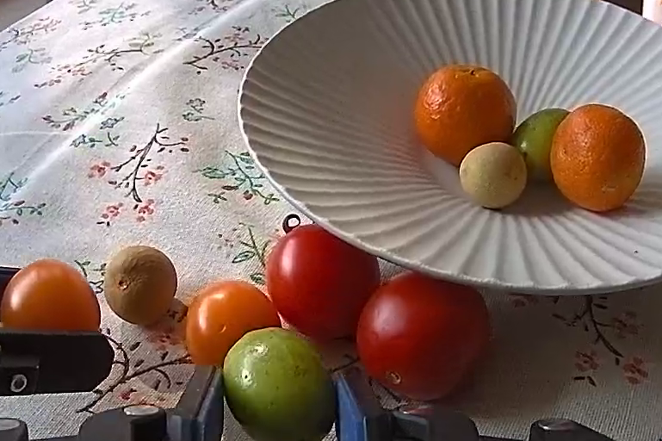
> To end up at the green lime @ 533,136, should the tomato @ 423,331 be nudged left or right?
Right
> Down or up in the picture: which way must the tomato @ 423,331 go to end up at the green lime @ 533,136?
Up
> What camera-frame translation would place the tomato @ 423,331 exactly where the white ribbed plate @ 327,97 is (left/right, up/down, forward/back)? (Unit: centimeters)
Left: 1.8cm; up: 8.1cm; forward: 9.1cm
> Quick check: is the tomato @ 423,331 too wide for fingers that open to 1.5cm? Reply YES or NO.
YES
